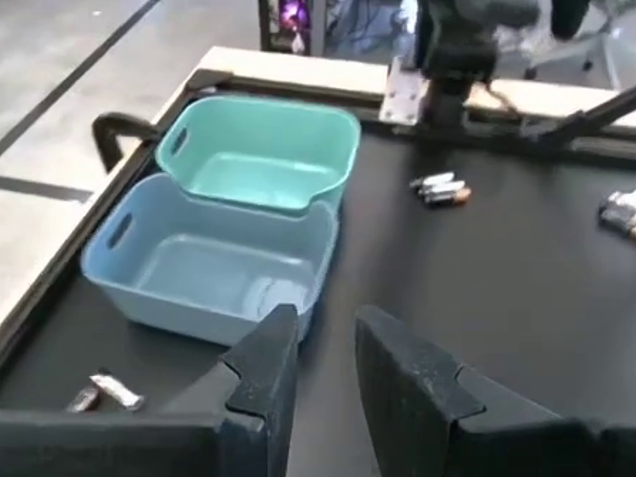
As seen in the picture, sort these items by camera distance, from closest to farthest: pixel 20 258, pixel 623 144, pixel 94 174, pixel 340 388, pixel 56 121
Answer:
1. pixel 340 388
2. pixel 623 144
3. pixel 20 258
4. pixel 94 174
5. pixel 56 121

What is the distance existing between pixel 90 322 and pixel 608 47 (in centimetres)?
289.5

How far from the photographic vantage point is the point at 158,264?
18.79 inches

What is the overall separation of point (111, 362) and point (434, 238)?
0.358 m

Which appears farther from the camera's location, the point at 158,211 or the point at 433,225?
the point at 433,225

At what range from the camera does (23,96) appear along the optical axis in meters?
2.201

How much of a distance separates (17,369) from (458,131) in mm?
584

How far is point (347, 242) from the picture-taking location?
1.694ft

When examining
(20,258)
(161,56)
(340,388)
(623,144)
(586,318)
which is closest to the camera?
(340,388)

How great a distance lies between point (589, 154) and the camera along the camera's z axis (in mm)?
629

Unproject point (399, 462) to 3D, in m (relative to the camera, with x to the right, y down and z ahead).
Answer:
(0.013, 0.037, 0.077)

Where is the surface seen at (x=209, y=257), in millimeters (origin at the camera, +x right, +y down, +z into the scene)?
(-117, 20, 488)

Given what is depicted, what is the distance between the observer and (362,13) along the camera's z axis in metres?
2.466

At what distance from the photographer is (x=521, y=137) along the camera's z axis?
2.059 ft

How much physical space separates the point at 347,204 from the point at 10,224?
1.583 metres

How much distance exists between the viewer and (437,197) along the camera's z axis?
55.6 centimetres

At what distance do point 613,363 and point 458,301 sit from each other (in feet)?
0.466

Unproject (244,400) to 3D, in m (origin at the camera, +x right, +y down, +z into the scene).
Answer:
(-0.010, 0.022, 0.062)

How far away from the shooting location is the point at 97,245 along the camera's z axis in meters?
0.395

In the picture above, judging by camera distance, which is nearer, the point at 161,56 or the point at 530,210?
the point at 530,210

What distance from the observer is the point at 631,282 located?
0.494m

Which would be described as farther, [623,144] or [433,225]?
[623,144]

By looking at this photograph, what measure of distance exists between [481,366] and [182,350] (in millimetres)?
272
